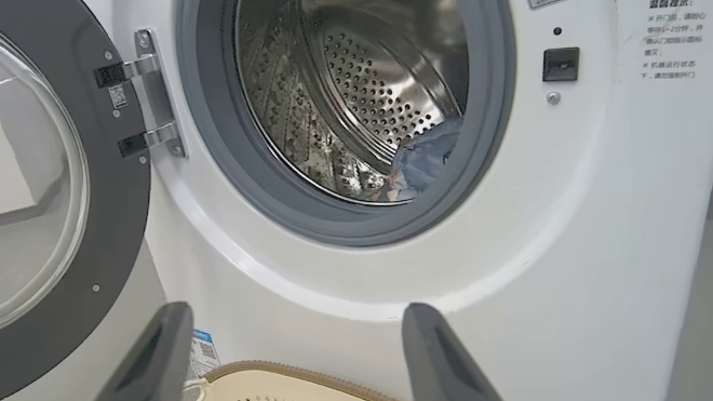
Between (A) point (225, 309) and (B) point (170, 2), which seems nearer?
(B) point (170, 2)

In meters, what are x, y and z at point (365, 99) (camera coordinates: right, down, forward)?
(0.010, -0.141, 0.770)

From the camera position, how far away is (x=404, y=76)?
75.7 centimetres

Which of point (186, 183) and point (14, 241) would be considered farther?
point (186, 183)

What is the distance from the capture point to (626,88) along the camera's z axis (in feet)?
1.120

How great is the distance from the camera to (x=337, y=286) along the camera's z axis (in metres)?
0.546

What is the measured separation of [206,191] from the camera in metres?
0.572

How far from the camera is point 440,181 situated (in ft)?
1.448

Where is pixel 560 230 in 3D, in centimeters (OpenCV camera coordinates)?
(14.1, 2.2, 40.0)

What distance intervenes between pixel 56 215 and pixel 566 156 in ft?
1.404

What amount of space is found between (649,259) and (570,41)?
0.152 metres

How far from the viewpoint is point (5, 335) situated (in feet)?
1.433

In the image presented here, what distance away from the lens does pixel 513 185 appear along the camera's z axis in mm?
418

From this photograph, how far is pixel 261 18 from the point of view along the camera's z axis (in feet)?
2.204

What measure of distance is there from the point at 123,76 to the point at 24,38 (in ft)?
0.315

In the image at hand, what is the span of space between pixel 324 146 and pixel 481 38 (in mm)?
393

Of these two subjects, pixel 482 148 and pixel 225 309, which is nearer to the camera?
pixel 482 148

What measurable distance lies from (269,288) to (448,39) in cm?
39.1

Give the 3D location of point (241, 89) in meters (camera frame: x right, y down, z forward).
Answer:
(-0.124, -0.119, 0.566)

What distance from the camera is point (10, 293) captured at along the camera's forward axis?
1.438 feet

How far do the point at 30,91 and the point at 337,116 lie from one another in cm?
43.2
